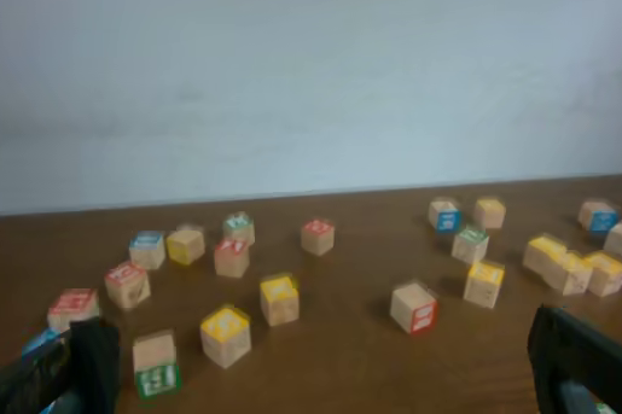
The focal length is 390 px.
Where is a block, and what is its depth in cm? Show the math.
Pixel: (227, 324)
Edges: (204, 352), (248, 318)
Size in the image = sqrt((248 - 204)**2 + (352 - 318)**2) = 56 px
True size ~ 4.7 cm
Distance = focal length * true size / size in the image = 390 * 4.7 / 56 = 32.7 cm
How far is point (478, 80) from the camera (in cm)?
62.8
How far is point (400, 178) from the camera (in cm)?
67.4
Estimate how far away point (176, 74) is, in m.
0.55
